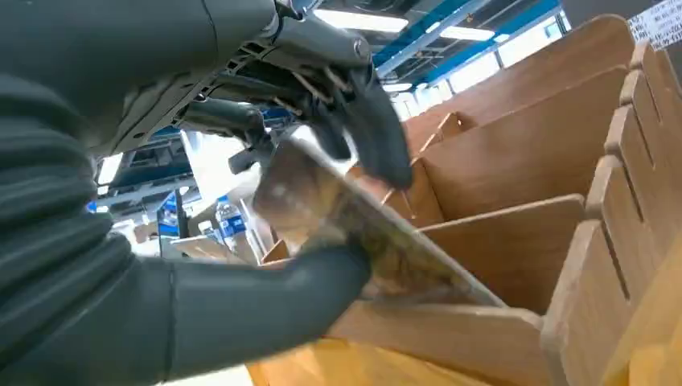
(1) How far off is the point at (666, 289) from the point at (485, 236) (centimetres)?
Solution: 4.6
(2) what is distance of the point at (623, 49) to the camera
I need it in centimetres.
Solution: 15.2
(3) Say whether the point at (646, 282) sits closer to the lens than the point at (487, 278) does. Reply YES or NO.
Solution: YES
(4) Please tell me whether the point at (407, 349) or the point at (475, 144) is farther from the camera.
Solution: point at (475, 144)
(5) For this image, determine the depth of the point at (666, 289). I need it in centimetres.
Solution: 8.9
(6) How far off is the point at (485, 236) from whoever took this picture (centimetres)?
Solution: 10.2
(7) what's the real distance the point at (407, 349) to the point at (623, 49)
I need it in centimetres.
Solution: 16.1
